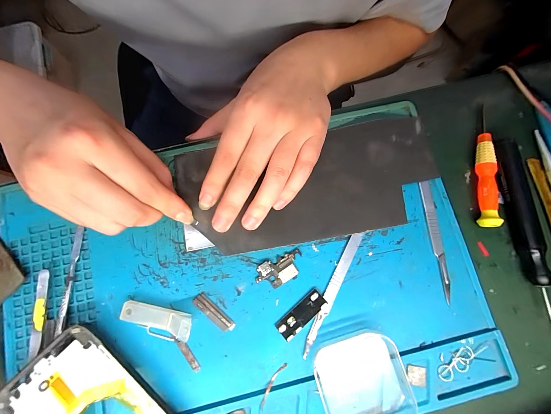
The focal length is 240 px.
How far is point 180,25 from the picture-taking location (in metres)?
0.25

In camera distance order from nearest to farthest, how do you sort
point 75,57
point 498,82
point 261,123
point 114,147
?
point 114,147, point 261,123, point 498,82, point 75,57

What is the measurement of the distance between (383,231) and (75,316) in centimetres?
26.1

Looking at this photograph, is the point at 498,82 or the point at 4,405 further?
the point at 498,82

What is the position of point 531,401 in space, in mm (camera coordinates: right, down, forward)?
(198, 150, 185)

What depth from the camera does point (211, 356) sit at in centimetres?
18.7

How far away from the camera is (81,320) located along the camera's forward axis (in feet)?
0.62

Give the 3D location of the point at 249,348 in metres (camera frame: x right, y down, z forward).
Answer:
(-0.020, 0.111, 0.187)

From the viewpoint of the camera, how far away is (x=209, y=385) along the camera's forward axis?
0.18m

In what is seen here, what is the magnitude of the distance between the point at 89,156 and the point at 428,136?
268 millimetres

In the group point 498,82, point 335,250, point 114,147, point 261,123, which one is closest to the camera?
point 114,147

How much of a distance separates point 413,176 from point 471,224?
0.06m

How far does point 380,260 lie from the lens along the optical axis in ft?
0.66

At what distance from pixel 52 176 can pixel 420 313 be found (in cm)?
27.2

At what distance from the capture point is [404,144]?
21.4 centimetres

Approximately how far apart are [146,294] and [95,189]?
96mm

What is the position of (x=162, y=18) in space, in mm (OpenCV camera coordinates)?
(-118, -196, 250)

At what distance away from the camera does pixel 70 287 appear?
0.626ft

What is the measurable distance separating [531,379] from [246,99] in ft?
1.02

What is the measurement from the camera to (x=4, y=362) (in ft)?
0.60

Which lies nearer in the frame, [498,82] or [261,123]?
[261,123]

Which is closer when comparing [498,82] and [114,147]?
[114,147]

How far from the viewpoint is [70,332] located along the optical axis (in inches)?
6.80
